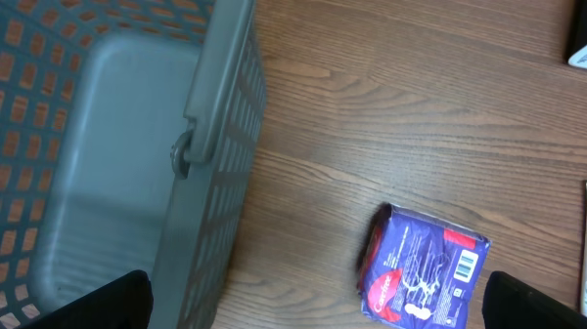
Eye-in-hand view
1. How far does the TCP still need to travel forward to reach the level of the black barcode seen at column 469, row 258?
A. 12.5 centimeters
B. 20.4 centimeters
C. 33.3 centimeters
B. 20.4 centimeters
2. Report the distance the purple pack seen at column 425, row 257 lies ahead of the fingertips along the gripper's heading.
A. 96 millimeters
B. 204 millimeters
B. 204 millimeters
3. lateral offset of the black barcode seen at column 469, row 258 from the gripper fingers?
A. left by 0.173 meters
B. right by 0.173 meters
B. right by 0.173 meters
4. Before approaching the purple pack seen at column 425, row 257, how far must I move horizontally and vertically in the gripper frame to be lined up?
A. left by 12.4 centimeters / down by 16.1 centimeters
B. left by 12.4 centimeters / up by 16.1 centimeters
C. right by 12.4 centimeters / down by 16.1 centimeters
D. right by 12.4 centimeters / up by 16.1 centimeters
C. right by 12.4 centimeters / down by 16.1 centimeters
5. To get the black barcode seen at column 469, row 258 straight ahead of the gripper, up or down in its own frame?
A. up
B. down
B. down
